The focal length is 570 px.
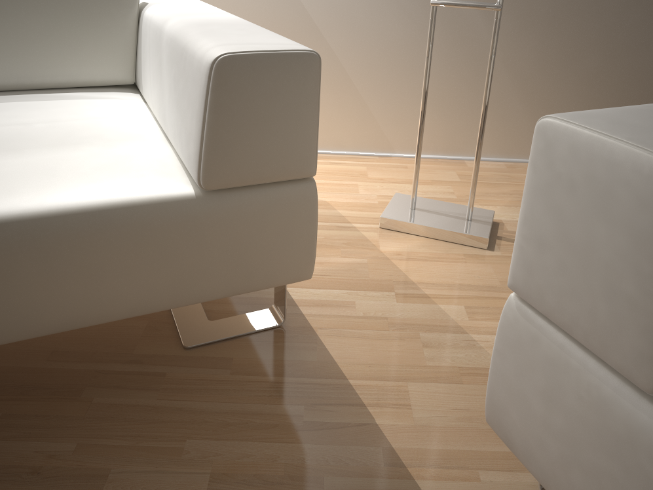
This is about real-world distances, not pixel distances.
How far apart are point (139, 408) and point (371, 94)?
1354 millimetres

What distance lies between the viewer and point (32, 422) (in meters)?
0.95

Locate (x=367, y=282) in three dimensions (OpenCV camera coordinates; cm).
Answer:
(9, 8, 134)

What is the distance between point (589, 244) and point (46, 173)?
2.33 feet

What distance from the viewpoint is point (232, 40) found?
814mm

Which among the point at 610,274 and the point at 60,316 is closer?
the point at 610,274

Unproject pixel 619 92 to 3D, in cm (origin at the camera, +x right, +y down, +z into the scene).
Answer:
(104, -53, 197)

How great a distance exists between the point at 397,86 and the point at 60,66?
3.75ft

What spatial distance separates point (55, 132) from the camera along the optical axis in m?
0.95

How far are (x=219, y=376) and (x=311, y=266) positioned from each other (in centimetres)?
27

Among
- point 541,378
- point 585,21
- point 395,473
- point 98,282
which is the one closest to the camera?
point 541,378

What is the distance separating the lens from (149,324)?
3.85 ft

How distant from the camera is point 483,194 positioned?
1.82 meters

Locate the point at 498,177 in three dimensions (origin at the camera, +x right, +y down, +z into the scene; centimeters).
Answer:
(59, -23, 195)

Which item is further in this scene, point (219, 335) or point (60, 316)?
point (219, 335)

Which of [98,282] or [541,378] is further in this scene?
[98,282]

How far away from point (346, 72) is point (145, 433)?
1381 millimetres

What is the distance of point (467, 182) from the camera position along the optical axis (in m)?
1.90

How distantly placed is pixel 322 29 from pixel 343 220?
0.71m

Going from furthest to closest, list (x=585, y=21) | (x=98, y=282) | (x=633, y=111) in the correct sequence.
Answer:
(x=585, y=21), (x=98, y=282), (x=633, y=111)

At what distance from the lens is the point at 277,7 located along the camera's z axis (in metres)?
1.84

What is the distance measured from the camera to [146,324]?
117 centimetres

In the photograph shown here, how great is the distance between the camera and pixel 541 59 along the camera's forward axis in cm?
192
